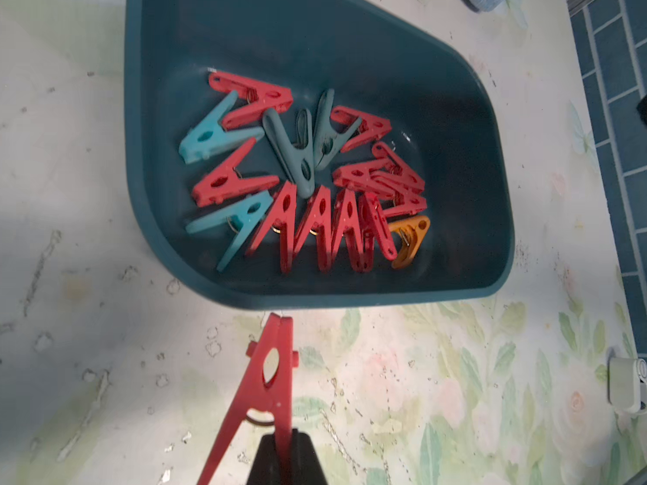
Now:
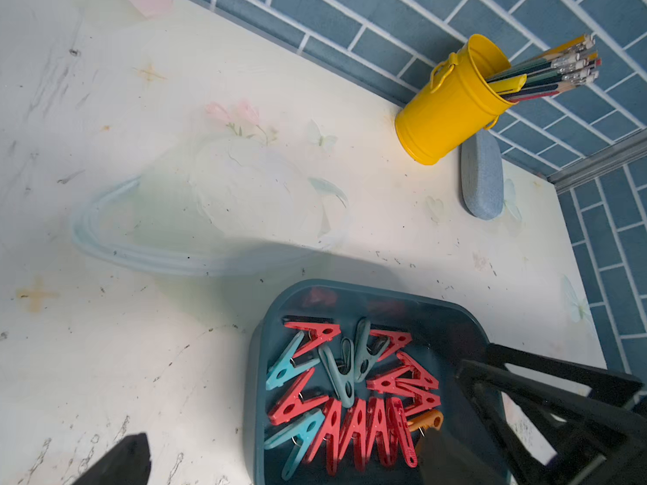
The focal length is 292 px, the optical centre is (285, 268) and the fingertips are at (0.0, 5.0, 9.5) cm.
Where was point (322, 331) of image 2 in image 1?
[265, 93]
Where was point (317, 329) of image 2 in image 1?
[257, 89]
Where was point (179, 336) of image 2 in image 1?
[37, 73]
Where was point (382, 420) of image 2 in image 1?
[353, 214]
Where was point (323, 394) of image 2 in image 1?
[270, 175]
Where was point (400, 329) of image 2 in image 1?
[375, 114]
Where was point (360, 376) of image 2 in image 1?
[322, 159]
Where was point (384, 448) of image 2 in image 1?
[357, 247]
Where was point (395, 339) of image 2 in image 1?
[369, 124]
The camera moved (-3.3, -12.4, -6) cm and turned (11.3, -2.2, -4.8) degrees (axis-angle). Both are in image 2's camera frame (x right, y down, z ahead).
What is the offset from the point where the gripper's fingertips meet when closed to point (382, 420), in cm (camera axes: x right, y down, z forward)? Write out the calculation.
Match in image 1: (353, 214)
Lens distortion: small, but non-square pixels can throw off triangulation
Estimated depth ≈ 27.6 cm
Right of the camera ≈ 9.2 cm
Down from the camera ≈ 13.4 cm
Offset = (right, down, depth) - fingertips = (9.2, 13.4, 27.6) - (0.0, 5.0, 9.5) = (9.2, 8.4, 18.1) cm
Between the fingers? no
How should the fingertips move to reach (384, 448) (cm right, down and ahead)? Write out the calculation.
Match in image 1: (357, 247)
Lens distortion: small, but non-square pixels can throw off triangulation
Estimated depth ≈ 27.0 cm
Right of the camera ≈ 9.2 cm
Down from the camera ≈ 15.6 cm
Offset = (right, down, depth) - fingertips = (9.2, 15.6, 27.0) - (0.0, 5.0, 9.5) = (9.2, 10.6, 17.5) cm
Between the fingers? no
